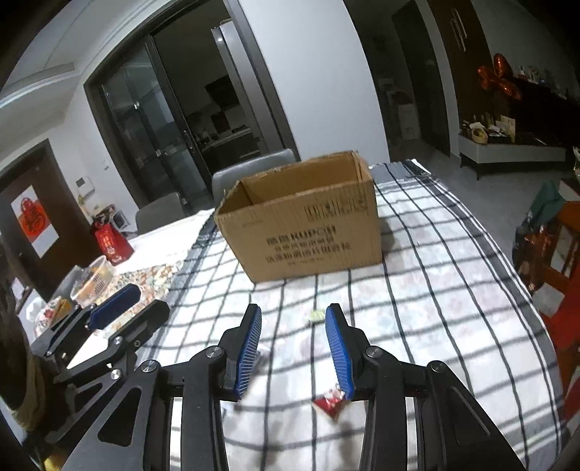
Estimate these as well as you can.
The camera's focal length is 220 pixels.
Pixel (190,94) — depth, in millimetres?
Roughly 2764 millimetres.
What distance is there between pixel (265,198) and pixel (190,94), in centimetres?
377.5 centimetres or so.
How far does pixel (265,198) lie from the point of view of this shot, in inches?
It's about 17.6 inches away.
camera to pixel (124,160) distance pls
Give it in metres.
Roughly 1.524 metres from the viewpoint.
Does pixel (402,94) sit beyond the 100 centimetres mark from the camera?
Yes
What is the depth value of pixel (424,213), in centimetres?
Roughly 40.5 centimetres.
